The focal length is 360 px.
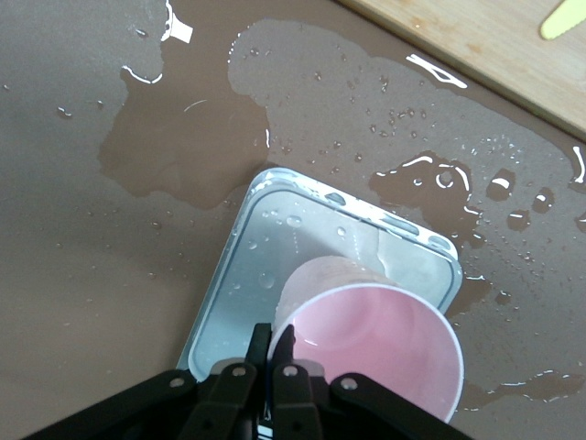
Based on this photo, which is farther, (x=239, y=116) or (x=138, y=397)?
(x=239, y=116)

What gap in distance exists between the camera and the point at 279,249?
0.21m

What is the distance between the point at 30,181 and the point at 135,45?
4.51 inches

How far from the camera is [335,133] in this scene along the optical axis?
231 millimetres

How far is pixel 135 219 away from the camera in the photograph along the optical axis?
0.796 feet

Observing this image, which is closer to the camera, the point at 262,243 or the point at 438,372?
the point at 438,372

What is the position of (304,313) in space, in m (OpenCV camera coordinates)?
(0.005, 0.056, 0.220)

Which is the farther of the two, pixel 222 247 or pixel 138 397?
pixel 222 247

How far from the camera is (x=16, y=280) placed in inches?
9.92

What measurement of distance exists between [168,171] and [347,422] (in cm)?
18.8

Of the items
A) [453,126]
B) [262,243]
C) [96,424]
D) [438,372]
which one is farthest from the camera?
[453,126]

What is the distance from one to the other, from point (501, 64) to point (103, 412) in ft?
0.83

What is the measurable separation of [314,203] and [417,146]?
0.09 meters

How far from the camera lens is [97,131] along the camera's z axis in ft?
0.74

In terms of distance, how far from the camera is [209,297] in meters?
0.23

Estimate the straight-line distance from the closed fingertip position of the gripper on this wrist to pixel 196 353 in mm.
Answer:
88

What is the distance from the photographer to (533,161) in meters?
0.24

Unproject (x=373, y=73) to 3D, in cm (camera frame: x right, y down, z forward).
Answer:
(4.9, -9.4, 22.2)

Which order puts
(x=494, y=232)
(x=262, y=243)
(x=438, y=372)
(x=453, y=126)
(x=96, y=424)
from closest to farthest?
(x=96, y=424) → (x=438, y=372) → (x=262, y=243) → (x=453, y=126) → (x=494, y=232)

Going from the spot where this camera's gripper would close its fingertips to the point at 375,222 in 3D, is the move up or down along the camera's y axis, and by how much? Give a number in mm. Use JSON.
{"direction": "up", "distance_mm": 63}

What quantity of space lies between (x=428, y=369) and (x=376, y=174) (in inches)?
4.96

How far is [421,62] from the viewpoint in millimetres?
221

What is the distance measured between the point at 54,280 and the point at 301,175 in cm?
19.3

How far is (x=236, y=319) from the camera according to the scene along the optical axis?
223mm

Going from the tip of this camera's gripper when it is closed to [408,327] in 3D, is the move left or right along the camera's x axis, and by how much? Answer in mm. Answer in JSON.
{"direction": "right", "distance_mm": 70}

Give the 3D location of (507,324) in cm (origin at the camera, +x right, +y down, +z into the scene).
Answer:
(16.6, 7.9, 27.5)

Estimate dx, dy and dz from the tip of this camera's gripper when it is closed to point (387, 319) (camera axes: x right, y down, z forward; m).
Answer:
(0.065, -0.006, 0.046)
